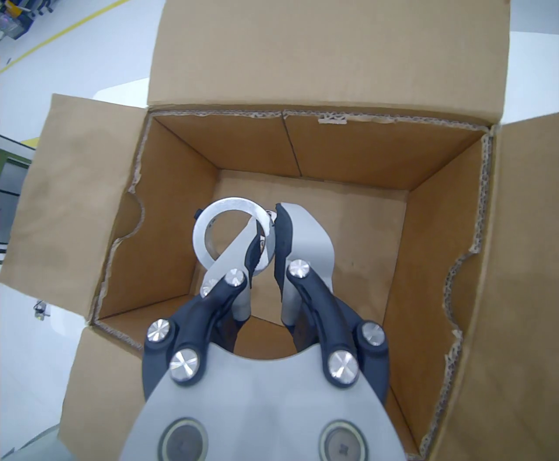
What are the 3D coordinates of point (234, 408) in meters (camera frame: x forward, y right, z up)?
(0.049, -0.008, -0.046)

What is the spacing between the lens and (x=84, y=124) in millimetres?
215

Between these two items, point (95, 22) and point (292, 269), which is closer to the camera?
point (292, 269)

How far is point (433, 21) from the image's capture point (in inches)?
4.81

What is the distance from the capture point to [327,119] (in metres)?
0.160

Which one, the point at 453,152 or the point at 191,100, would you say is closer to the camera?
the point at 453,152

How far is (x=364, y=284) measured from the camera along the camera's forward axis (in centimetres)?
26.9

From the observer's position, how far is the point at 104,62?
1.626 m

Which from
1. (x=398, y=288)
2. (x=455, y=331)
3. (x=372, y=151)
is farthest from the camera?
(x=398, y=288)

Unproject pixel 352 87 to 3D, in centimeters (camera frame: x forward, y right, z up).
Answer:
(14.3, 6.0, 9.5)

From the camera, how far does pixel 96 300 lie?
203 millimetres

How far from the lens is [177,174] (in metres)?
0.272

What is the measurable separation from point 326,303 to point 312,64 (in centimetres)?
16.8

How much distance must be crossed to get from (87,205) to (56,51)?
10.374 feet

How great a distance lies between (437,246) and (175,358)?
0.652 ft

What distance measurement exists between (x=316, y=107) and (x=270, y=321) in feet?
0.903

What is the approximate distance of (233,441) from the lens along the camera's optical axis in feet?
0.143
